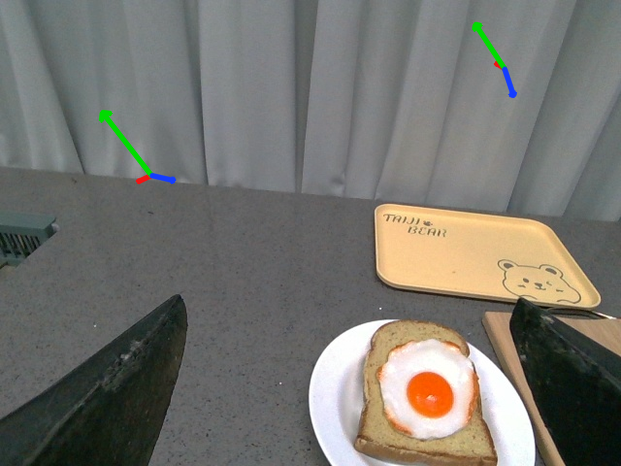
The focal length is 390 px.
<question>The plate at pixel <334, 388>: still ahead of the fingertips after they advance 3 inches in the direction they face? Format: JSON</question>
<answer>{"result": true}</answer>
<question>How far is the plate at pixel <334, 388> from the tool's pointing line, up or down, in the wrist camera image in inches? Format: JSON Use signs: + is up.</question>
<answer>{"up_in": -9.4}</answer>
